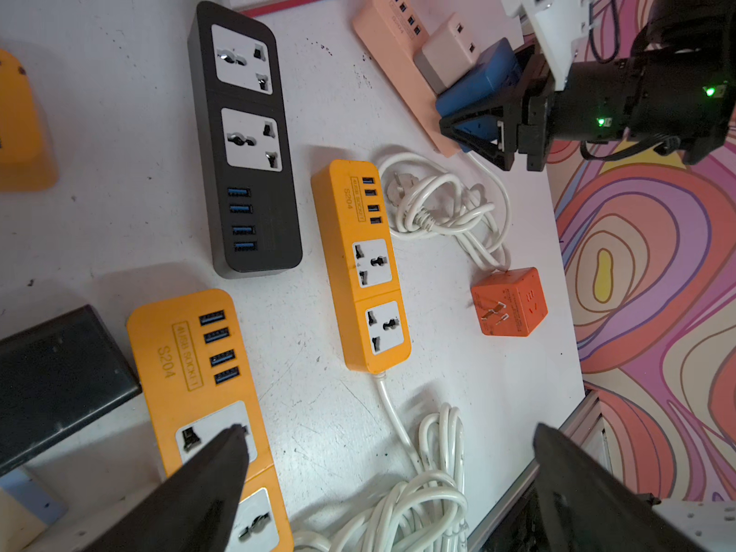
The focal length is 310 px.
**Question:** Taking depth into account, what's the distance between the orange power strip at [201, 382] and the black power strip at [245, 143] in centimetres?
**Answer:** 13.5 cm

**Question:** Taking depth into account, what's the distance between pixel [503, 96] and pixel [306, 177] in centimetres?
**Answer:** 19.6 cm

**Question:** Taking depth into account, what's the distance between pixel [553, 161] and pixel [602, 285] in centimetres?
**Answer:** 24.6 cm

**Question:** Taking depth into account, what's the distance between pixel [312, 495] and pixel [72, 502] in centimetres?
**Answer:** 13.3 cm

